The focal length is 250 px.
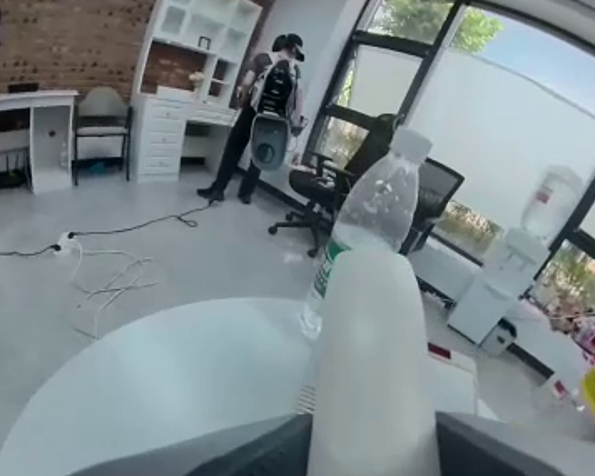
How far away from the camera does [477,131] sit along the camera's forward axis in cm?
178.0

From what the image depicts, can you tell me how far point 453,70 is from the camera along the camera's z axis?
1851mm

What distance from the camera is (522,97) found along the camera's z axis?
148.8 cm

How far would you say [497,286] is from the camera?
1292 mm

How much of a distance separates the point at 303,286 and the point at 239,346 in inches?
51.89

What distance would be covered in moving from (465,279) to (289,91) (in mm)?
2069

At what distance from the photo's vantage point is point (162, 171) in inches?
95.71

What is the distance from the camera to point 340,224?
0.228 meters

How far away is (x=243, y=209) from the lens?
93.08 inches

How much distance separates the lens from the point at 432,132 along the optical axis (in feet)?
6.735

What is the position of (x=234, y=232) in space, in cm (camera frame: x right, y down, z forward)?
(-46.4, -4.2, 193.5)

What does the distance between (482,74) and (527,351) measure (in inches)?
95.90

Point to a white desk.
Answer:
(35,109)

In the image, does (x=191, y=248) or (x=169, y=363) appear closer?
(x=169, y=363)

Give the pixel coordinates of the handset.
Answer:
[365,413]

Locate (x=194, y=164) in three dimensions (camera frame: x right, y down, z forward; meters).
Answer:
(-1.282, -0.920, 3.209)

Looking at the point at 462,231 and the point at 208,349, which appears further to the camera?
the point at 462,231

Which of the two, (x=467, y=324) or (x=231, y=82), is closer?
(x=467, y=324)

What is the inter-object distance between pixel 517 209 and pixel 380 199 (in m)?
2.226
